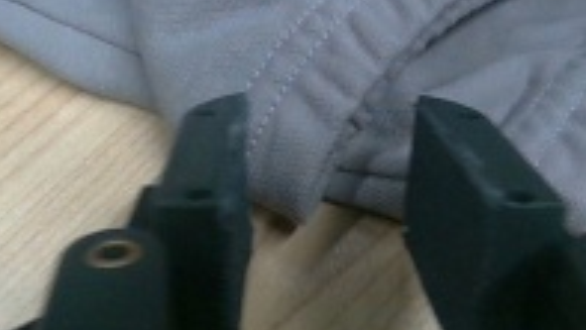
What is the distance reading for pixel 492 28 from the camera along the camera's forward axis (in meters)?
0.117

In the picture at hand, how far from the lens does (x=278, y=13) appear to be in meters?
0.105

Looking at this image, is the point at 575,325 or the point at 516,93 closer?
the point at 575,325

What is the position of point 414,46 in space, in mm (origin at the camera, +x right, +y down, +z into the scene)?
(20, -19, 104)

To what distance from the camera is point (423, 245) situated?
0.088m

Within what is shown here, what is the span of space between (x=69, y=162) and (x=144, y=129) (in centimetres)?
1.6

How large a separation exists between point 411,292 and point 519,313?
0.042 meters

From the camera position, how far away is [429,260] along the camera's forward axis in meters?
0.086

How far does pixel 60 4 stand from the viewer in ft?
0.404

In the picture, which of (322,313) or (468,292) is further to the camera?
(322,313)

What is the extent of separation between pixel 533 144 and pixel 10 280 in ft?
0.300

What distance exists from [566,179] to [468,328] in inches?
1.52

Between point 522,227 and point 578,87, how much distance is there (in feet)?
0.168

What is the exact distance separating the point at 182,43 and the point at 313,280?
4.6 cm

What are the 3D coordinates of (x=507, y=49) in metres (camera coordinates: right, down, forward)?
(0.038, -0.021, 0.116)

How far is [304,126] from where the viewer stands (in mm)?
97

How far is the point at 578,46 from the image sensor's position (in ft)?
0.382

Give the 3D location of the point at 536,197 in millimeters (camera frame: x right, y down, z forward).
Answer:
(26, 3, 69)

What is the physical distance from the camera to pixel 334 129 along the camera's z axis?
96 mm

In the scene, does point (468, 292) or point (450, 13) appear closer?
point (468, 292)

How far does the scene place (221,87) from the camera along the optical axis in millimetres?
102
